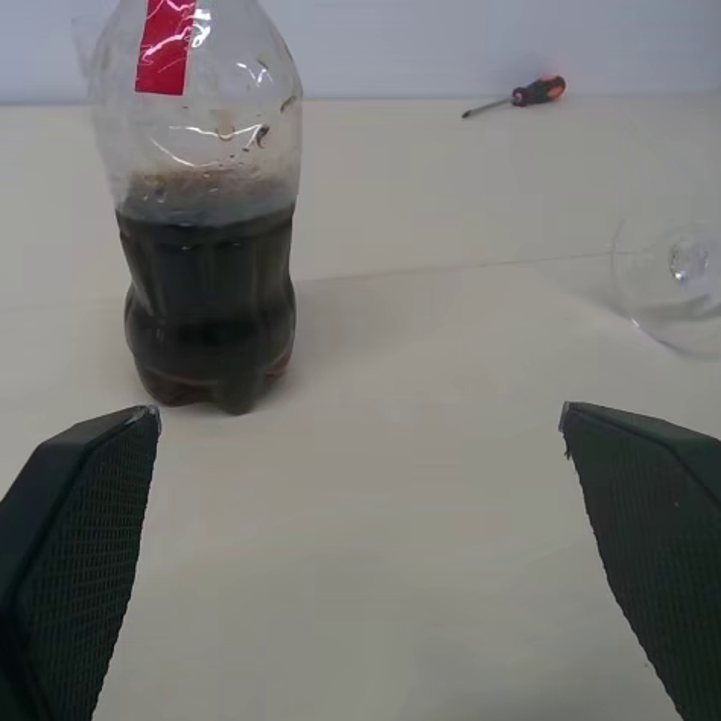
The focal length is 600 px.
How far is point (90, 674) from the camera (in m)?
0.070
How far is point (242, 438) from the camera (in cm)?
20.3
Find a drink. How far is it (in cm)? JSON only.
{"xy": [212, 295], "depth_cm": 19.4}
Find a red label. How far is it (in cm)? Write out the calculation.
Position in the image: (165, 49)
Opposite edges: (142, 42), (187, 49)
Apparent size = √((187 − 142)² + (49 − 42)²) = 46 px
Physical size ≈ 1.3 cm
Distance = focal length × physical size / apparent size = 600 × 1.3 / 46 = 17.0 cm
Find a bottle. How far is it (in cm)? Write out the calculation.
Position in the image: (195, 84)
Opposite edges: (116, 206), (294, 206)
Apparent size = 294 − 116 = 178 px
Physical size ≈ 5.6 cm
Distance = focal length × physical size / apparent size = 600 × 5.6 / 178 = 18.9 cm
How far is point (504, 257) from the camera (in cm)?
32.4
